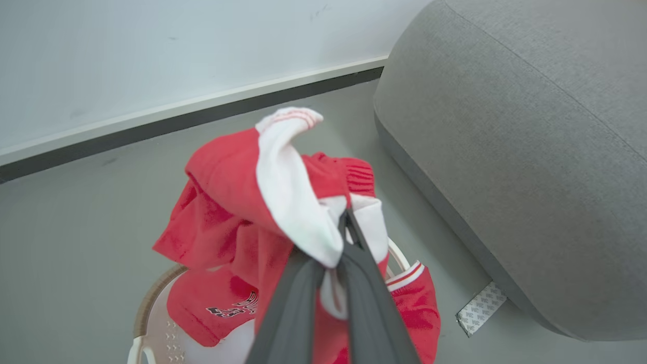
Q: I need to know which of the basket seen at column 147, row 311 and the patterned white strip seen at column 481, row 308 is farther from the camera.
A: The patterned white strip
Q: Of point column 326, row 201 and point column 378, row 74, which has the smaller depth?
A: Point column 326, row 201
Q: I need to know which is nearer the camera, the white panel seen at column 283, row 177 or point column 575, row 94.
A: The white panel seen at column 283, row 177
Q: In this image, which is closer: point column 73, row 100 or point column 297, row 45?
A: Point column 73, row 100
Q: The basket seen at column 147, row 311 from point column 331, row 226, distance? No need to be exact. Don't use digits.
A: Twenty-nine centimetres
